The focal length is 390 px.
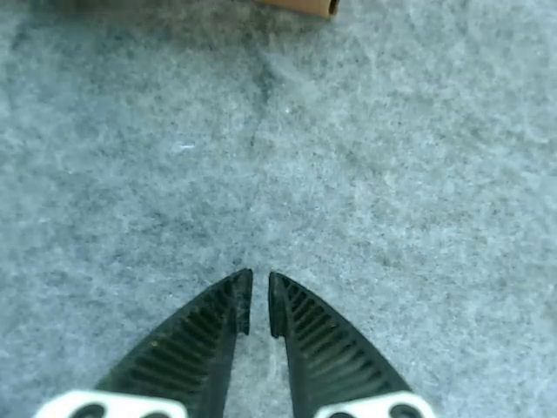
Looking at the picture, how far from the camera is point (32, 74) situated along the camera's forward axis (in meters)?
0.137

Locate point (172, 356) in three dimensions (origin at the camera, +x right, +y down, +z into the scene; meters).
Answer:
(-0.025, 0.032, 0.087)

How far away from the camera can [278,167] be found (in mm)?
139

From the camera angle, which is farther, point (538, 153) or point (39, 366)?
point (538, 153)

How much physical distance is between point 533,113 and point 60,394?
19.2 cm

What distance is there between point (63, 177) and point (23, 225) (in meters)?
0.020

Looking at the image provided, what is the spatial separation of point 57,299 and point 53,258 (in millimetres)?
13

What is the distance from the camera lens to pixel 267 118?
0.463 ft

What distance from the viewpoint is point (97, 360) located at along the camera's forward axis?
0.417ft

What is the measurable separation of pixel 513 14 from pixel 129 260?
0.561ft

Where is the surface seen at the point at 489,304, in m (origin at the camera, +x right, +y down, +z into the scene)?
(0.071, 0.034, 0.139)

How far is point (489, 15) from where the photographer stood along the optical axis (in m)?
0.153

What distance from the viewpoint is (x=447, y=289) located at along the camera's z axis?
139 millimetres

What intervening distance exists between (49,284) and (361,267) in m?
0.104

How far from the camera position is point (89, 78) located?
0.138 metres

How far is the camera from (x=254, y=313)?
13.2 cm

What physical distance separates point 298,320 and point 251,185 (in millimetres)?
54

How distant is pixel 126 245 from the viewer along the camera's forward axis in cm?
13.2

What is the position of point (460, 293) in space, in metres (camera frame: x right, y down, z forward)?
(0.061, 0.030, 0.139)
